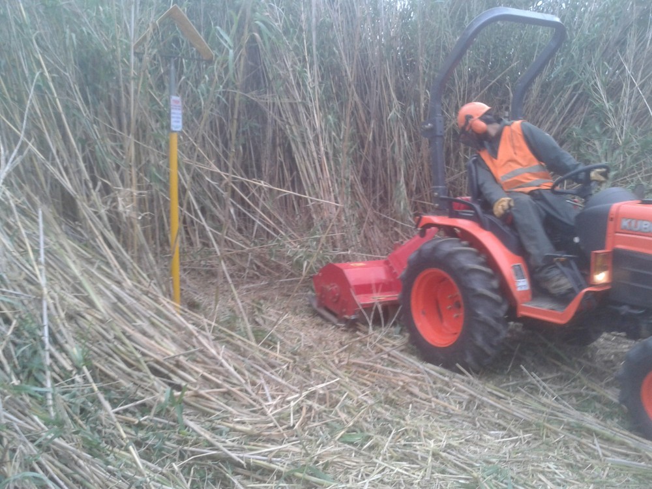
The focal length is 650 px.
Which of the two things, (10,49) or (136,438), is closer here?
(136,438)

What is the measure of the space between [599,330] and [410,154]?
2.76 meters

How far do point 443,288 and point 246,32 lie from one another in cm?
189

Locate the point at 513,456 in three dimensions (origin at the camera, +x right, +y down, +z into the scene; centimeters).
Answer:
(82, 93, 283)

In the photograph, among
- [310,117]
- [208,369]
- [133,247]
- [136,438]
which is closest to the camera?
[136,438]

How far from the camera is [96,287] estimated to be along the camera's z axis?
10.9 feet

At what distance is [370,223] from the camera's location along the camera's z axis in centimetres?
575

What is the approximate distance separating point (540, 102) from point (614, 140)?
769 millimetres

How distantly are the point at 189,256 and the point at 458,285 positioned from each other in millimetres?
2464

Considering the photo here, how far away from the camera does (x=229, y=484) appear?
256 centimetres

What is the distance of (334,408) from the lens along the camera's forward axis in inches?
123

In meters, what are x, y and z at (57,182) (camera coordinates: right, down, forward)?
(-1.56, -0.36, 3.75)

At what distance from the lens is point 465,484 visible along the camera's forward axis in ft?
8.50

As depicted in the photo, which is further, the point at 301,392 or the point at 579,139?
the point at 579,139

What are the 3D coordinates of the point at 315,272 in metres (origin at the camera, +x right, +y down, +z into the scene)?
(-0.08, 0.22, 5.10)

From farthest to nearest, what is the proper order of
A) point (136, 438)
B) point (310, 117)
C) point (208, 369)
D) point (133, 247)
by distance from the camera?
point (310, 117)
point (133, 247)
point (208, 369)
point (136, 438)

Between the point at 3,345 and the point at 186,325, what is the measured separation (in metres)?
0.92

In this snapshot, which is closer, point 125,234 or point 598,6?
point 125,234

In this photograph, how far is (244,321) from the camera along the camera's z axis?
12.9ft

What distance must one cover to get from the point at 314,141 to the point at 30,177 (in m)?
2.45

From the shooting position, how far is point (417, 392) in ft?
11.2

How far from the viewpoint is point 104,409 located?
271 centimetres

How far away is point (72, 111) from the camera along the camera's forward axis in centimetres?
390
